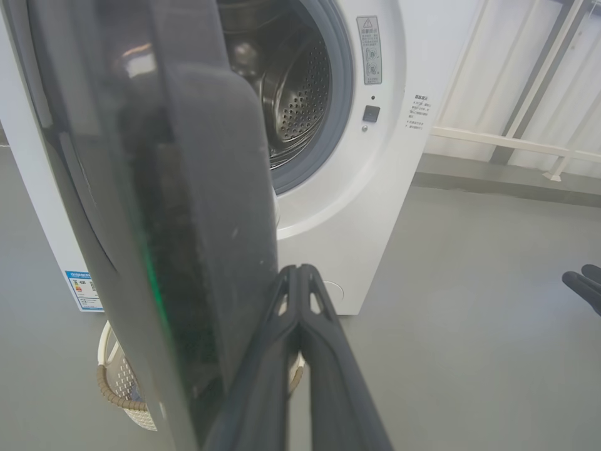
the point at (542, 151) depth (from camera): 140.1 cm.
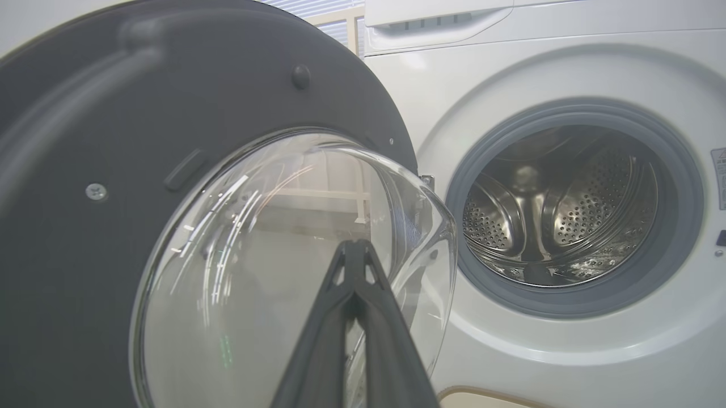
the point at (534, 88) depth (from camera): 34.4 cm.
